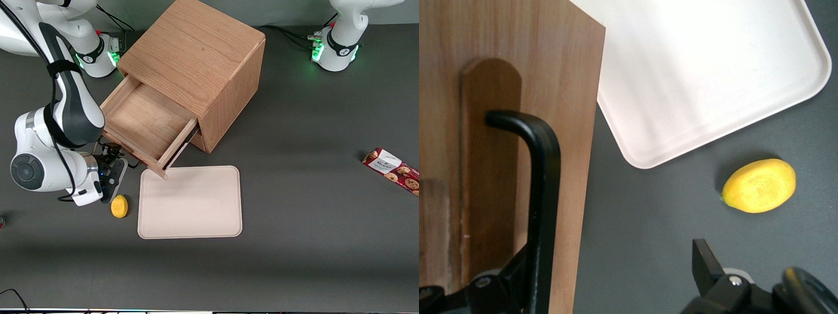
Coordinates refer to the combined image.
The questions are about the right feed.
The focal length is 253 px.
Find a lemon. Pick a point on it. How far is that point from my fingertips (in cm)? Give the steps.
Where the fingertips would meet: pixel (615, 244), depth ≈ 15.5 cm
Lemon: pixel (759, 186), depth ≈ 28.6 cm
Ahead = object depth - fingertip depth = 28.6 - 15.5 = 13.1 cm
Right of the fingertips ≈ 15.5 cm
Down from the fingertips ≈ -2.0 cm
Straight-line distance = √(ahead² + right² + down²) = √(13.1² + 15.5² + (-2.0)²) = 20.4 cm
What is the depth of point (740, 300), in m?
0.084
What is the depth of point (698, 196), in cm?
35.1
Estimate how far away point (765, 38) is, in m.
0.290
